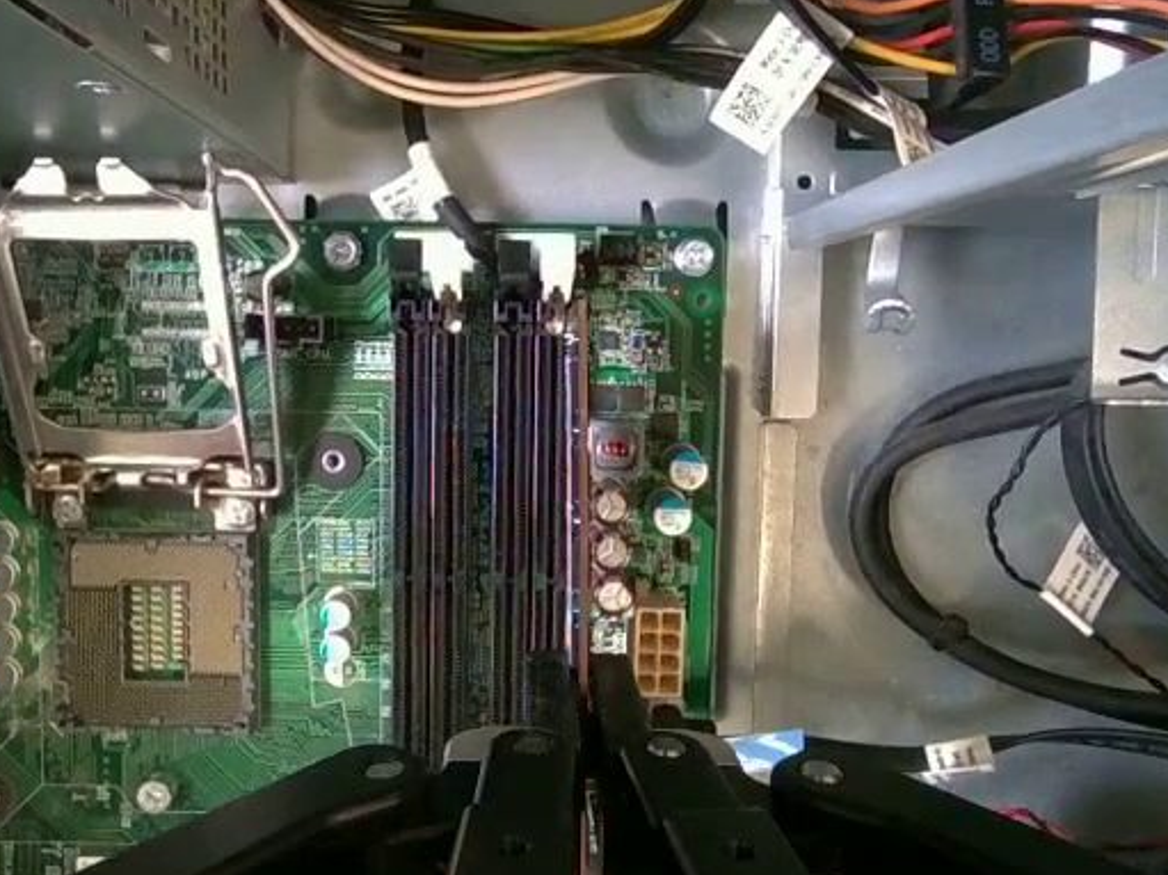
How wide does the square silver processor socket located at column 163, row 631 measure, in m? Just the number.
0.040
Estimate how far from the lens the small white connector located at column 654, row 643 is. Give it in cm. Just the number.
18.1
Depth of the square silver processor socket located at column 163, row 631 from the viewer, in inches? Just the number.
7.5
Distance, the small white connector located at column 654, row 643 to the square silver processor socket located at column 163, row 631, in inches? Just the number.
4.0
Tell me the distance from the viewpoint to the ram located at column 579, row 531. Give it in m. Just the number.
0.181
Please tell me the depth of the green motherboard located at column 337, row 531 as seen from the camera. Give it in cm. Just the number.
18.9
